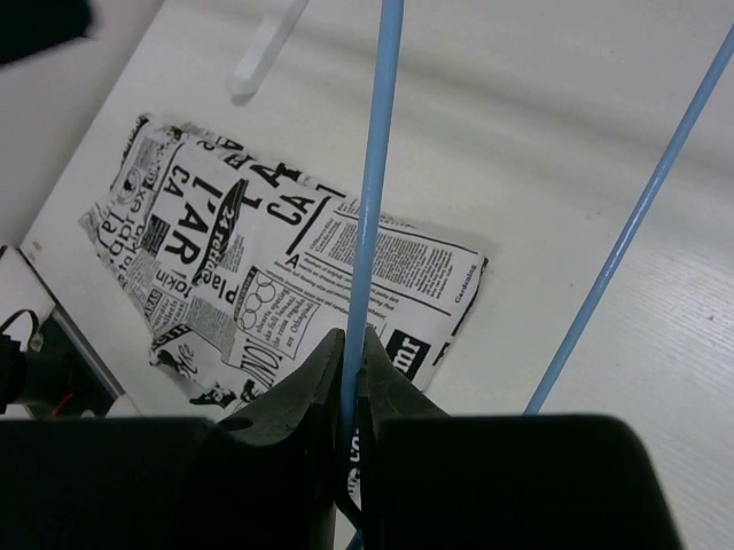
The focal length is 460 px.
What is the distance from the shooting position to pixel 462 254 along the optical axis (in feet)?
1.120

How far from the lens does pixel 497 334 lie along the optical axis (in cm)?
35.0

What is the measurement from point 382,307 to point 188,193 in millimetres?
287

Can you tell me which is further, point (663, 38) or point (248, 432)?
point (663, 38)

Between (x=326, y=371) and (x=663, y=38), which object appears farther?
(x=663, y=38)

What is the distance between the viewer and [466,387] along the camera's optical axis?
35.1 cm

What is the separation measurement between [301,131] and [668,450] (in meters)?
0.434

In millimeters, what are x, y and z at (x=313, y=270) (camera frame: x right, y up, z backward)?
(-51, 7, -416)

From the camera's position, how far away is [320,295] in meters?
0.402

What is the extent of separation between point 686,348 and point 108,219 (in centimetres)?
64.3

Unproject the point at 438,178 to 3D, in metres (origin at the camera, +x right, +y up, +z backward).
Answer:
(0.062, 0.090, -0.406)

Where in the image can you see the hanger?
[374,173]

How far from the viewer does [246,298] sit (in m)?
0.431

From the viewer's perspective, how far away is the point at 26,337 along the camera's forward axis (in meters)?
0.636

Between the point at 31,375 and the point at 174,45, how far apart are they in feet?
1.577

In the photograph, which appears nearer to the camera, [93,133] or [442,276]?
[442,276]

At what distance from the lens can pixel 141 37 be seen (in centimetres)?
70.5

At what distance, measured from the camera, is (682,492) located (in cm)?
27.7
